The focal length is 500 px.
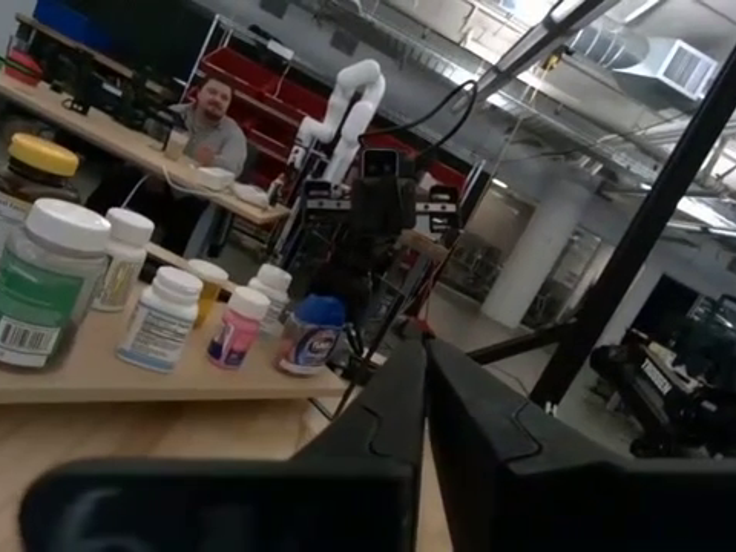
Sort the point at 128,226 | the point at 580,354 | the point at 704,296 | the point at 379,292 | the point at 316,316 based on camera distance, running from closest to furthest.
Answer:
1. the point at 128,226
2. the point at 316,316
3. the point at 379,292
4. the point at 580,354
5. the point at 704,296

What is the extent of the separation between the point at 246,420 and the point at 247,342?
84mm

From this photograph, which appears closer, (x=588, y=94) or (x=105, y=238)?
(x=105, y=238)

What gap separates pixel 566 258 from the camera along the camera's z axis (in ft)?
14.68

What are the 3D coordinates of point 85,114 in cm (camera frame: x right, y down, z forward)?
(-135.2, -77.4, 241.3)

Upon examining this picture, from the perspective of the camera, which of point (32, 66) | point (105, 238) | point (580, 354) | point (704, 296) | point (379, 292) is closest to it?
point (105, 238)

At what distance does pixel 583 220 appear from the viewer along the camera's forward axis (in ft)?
14.65

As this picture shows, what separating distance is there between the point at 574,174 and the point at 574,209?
0.32m

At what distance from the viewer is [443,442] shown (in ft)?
0.29

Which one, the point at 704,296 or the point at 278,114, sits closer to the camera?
the point at 278,114

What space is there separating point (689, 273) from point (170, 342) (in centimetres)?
495.6

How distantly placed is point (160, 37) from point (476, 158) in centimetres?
276.1

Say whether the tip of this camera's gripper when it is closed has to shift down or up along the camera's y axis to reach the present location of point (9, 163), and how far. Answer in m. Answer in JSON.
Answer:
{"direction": "up", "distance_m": 0.110}

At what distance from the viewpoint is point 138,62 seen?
377.9cm

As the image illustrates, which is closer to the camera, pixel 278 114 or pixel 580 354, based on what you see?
pixel 580 354

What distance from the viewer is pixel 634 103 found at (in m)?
4.05

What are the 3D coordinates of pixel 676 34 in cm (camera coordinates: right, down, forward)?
(213.3, -166.8, 333.8)

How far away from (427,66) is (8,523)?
4.47 m

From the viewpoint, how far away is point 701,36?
10.558 ft

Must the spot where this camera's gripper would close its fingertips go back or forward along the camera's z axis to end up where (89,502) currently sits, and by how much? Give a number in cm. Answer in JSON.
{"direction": "back", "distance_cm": 7.5}

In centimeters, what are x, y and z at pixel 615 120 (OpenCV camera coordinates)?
(208.5, -131.0, 409.9)

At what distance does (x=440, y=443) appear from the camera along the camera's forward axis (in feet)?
0.29

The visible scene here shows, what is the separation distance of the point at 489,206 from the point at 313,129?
98.98 inches

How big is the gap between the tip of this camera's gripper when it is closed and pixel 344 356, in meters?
0.65

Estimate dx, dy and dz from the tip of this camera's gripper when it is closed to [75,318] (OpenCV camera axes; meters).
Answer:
(-0.227, 0.011, 0.258)

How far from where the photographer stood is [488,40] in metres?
3.94

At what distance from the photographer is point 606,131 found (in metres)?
4.28
